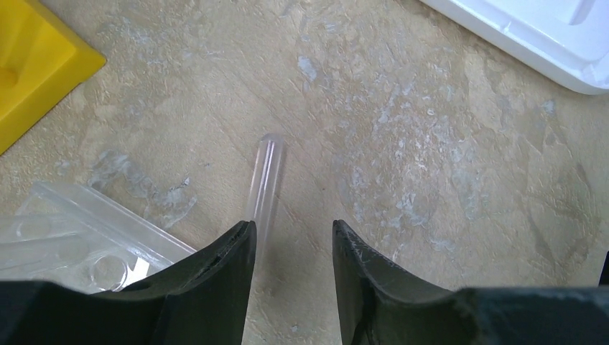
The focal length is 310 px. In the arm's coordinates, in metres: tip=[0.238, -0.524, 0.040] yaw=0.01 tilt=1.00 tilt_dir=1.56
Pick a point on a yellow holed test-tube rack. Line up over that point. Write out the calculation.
Yellow holed test-tube rack: at (49, 61)
Where the gripper would land: (293, 225)
Error right in the picture ≈ -0.125 m
Error up in the picture ≈ 0.081 m
Picture right, in the arm's axes = (cos(yaw), sin(yaw)) = (cos(0.01), sin(0.01)) = (1.000, 0.010)
Picture up, in the arm's axes = (-sin(yaw), cos(yaw)) = (-0.010, 1.000)
Move = error right × picture right + error up × picture up = -0.125 × (1.000, 0.010) + 0.081 × (-0.010, 1.000) = (-0.126, 0.080) m
New position = tip + move = (0.238, -0.524) + (-0.126, 0.080) = (0.112, -0.444) m
Length of the move = √((-0.126)² + 0.080²) = 0.149 m
Lined up to begin with (within 0.02 m)? 0.149 ≥ 0.02, so no
